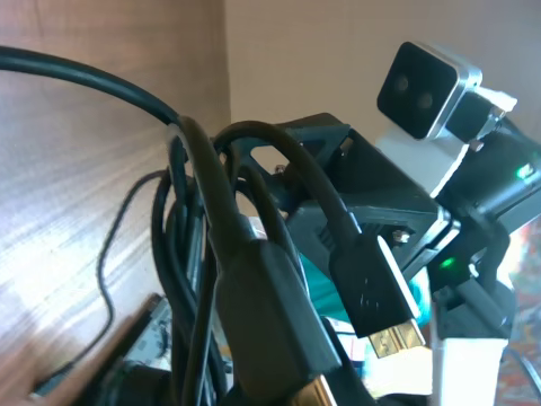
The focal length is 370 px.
1. Could you check if pixel (10, 104) is closer to the camera than 60 cm?
A. Yes
B. No
A
2. Next: depth of pixel (232, 76) minus depth of pixel (5, 135).
A. 47.7 cm
B. 76.3 cm
A
3. Checking: how far is pixel (275, 318) from my camera right now?
A. 6.6 cm
B. 13.5 cm
A
4. Pixel (151, 285) from pixel (10, 104), distance?
A. 16.5 cm
B. 34.2 cm
C. 146.4 cm
D. 70.8 cm
B
5. Which has the larger depth value, pixel (151, 285) or pixel (104, 289)?
A. pixel (151, 285)
B. pixel (104, 289)
A
6. how far is it pixel (232, 76) to pixel (275, 318)
A. 268.0 cm
B. 147.3 cm
C. 81.0 cm
C
7. So how far away from us is pixel (156, 50) in this picture?
A. 82.3 cm
B. 53.8 cm
C. 192.2 cm
D. 125.7 cm
B
